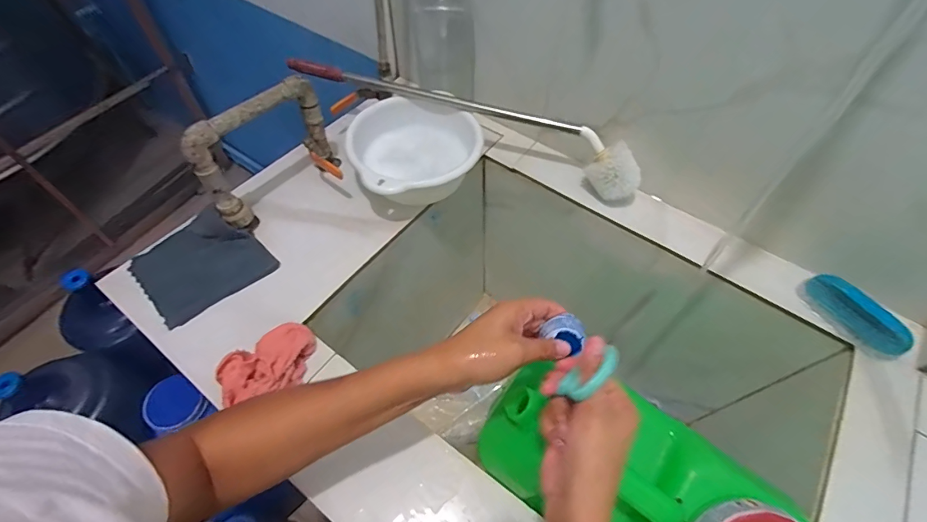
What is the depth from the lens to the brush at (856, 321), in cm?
54.3
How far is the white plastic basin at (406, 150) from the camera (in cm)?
66.6
